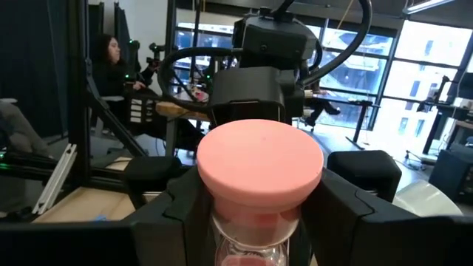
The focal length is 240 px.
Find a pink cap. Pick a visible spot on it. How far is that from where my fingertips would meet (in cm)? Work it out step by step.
Where the fingertips would meet: pixel (258, 171), depth ≈ 10.9 cm
Pink cap: pixel (260, 158), depth ≈ 7.8 cm
Ahead = object depth - fingertip depth = 7.8 - 10.9 = -3.1 cm
Right of the fingertips ≈ -0.2 cm
Down from the fingertips ≈ -0.9 cm
Straight-line distance = sqrt(ahead^2 + right^2 + down^2) = sqrt((-3.1)^2 + (-0.2)^2 + (-0.9)^2) = 3.2 cm
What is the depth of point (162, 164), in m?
0.171
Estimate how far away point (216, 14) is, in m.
3.996
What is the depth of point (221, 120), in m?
0.148
